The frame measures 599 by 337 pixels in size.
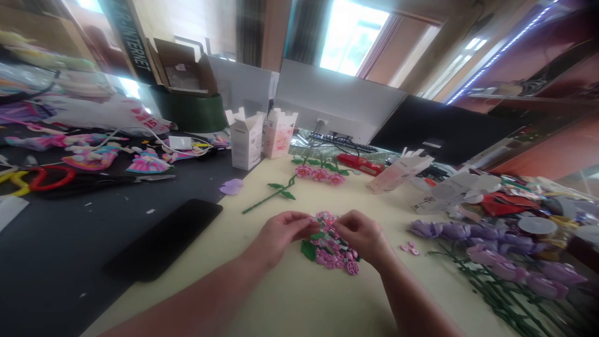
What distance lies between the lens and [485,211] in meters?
0.48

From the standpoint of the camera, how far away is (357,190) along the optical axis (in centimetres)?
52.0

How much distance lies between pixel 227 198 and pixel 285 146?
0.33 metres

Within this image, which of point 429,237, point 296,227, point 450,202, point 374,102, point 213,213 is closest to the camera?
point 296,227

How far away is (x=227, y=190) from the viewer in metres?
0.40

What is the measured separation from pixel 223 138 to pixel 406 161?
24.88 inches

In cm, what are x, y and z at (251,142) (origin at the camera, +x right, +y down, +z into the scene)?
(-13.3, -9.6, 42.0)

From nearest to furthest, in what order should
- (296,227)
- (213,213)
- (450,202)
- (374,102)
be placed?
(296,227) → (213,213) → (450,202) → (374,102)

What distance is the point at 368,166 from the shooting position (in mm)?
625

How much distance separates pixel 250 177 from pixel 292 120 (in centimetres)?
29.0

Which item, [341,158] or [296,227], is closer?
[296,227]

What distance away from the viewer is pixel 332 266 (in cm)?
28.3

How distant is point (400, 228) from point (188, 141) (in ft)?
2.36

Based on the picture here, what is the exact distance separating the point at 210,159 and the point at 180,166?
0.289 feet

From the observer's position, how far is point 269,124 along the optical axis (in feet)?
1.61

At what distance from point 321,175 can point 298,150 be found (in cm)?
26.1

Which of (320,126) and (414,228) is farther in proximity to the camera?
(320,126)

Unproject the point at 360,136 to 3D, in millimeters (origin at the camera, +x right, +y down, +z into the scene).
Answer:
(314, -216, 747)

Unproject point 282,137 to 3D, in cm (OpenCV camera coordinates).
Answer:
(-6.0, -14.8, 53.2)

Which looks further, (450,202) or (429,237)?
(450,202)

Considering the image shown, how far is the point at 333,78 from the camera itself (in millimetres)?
623

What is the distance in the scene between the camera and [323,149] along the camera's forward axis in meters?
0.78

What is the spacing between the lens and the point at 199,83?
66.8cm
